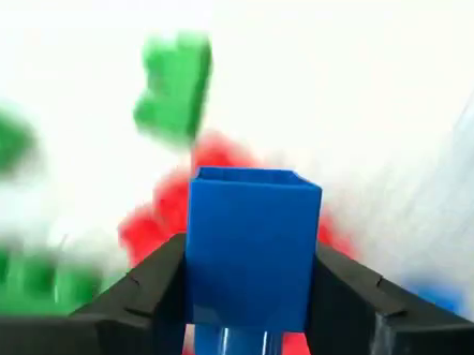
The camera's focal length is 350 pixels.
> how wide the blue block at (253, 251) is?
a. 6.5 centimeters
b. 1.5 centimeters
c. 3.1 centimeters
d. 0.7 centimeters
c
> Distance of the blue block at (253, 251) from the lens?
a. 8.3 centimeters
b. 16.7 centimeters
a
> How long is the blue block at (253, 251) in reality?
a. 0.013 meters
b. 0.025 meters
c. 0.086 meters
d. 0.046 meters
d
